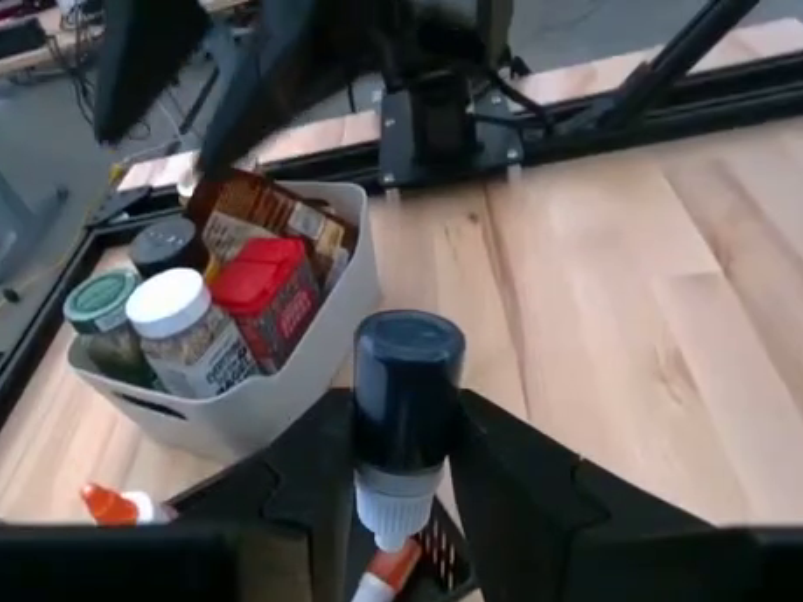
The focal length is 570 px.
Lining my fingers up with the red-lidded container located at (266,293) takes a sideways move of 6 cm left.
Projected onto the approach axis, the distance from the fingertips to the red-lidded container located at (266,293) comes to 22 cm.
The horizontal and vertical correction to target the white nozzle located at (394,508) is 0 cm left and 1 cm down.
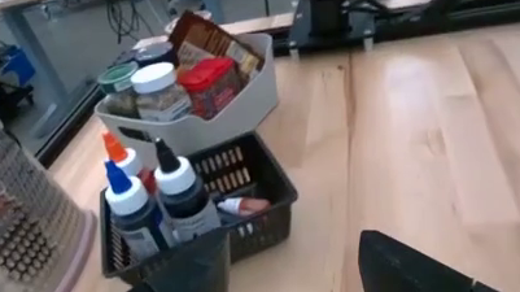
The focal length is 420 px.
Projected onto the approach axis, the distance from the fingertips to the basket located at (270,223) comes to 20 cm.
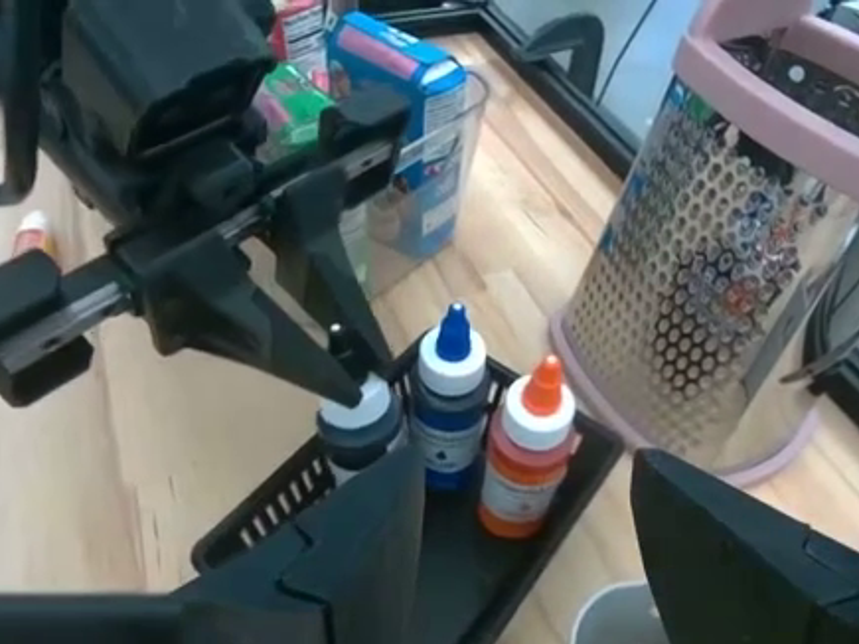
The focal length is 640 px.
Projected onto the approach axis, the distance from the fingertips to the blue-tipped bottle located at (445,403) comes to 15 cm.
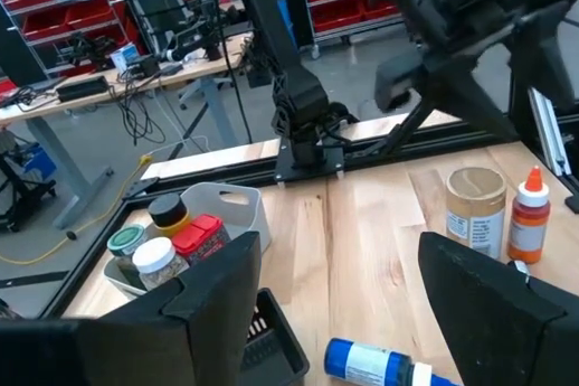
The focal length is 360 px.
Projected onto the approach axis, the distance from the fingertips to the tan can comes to 24 cm.
